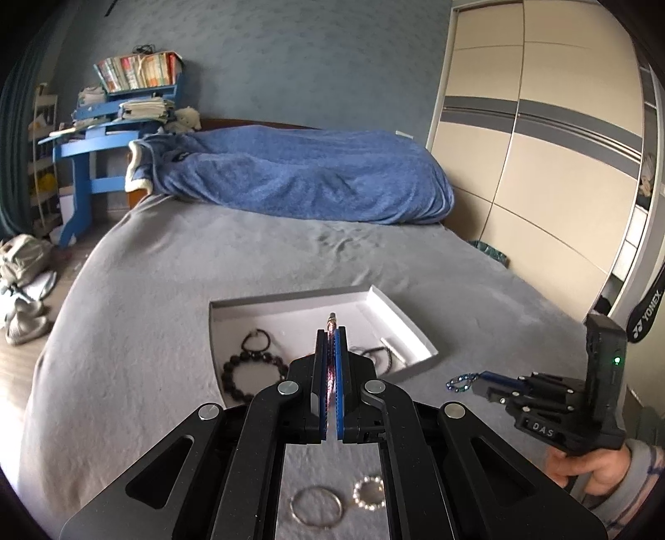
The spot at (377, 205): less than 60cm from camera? No.
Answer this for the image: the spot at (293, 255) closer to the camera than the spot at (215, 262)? No.
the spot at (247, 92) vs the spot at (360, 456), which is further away The spot at (247, 92).
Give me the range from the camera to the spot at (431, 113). 174.4cm.
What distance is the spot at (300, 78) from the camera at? 133.0cm.
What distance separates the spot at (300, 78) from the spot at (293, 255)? 146.1cm.
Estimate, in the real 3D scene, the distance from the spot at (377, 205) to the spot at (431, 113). 147.8cm.
